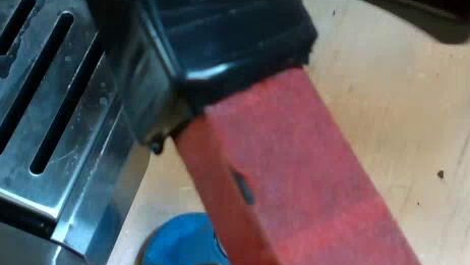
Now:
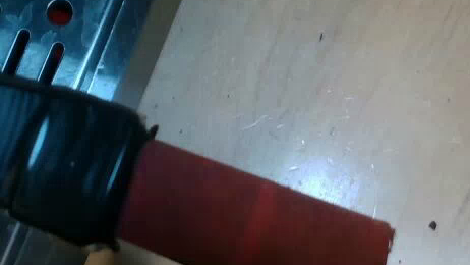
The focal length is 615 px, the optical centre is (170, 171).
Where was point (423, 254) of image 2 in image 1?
[436, 199]
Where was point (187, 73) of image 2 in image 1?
hidden
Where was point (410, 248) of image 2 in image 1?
[425, 193]
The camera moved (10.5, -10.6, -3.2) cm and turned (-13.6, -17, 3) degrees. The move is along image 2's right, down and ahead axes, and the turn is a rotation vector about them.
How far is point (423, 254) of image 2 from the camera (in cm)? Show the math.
In image 1: (436, 199)
Lens distortion: small
Without the rotation = (436, 199) rotated by (13.6, 17, -3) degrees = (701, 18)
Disparity in x = 701 - 423 = 278 px
Pixels from centre = 701 - 170 = 531 px
Depth = (focal length * move right - pixels from centre * move ahead) / disparity = (615 * 10.5 - 531 * (-3.2)) / 278 = (6457.5 - (-1699.2)) / 278 = 8156.7 / 278 = 29.3 cm
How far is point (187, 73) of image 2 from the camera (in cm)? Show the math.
In image 1: hidden, so can't triangulate
Depth by eye: about 31.5 cm
